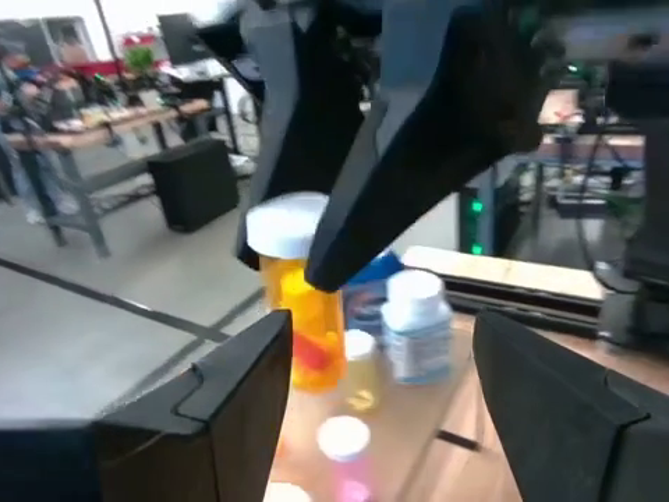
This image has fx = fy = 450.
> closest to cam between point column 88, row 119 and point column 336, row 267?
Point column 336, row 267
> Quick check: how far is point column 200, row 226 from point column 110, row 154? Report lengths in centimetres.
96 centimeters
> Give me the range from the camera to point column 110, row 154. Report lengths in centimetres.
361 centimeters
